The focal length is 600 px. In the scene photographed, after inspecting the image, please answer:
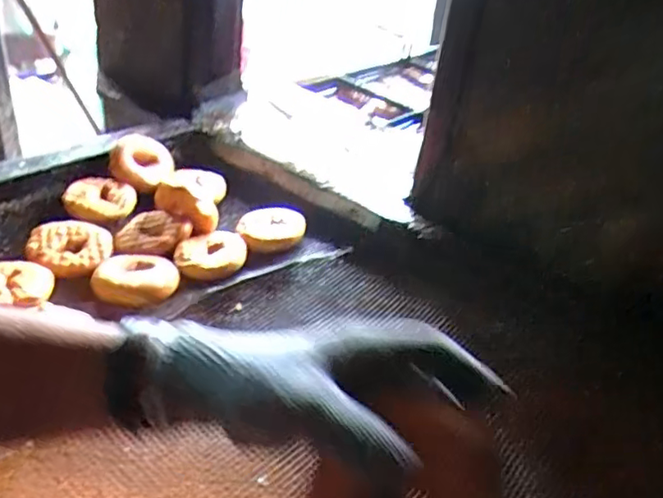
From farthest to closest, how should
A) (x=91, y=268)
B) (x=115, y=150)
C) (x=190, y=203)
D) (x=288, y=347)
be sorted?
(x=115, y=150) > (x=190, y=203) > (x=91, y=268) > (x=288, y=347)

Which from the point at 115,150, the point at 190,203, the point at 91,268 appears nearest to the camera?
the point at 91,268

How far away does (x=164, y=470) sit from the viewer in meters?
0.729

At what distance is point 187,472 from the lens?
733 millimetres

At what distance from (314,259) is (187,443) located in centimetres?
30.4

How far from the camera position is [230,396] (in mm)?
300

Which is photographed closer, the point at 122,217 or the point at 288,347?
the point at 288,347

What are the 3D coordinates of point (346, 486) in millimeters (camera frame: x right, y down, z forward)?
(7, 114, 287)

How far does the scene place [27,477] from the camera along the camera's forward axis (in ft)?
2.197

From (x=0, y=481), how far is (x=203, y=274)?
350mm

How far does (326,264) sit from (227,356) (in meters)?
0.575

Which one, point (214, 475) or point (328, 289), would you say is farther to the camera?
point (328, 289)

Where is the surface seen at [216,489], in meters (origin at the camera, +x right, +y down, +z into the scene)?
(-0.139, 0.288, 0.721)

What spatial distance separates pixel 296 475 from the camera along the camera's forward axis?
0.729m

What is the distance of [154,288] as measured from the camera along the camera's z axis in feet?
2.654

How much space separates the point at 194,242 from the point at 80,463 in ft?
1.101

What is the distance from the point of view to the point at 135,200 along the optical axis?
98.0 cm

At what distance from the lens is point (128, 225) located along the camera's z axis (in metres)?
0.918

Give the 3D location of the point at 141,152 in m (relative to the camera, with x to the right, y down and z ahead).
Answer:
(-0.342, -0.173, 1.081)

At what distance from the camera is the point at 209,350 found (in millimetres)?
315

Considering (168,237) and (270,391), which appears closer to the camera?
(270,391)

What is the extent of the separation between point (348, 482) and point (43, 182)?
834mm

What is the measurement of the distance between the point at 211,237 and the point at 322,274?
18.0cm
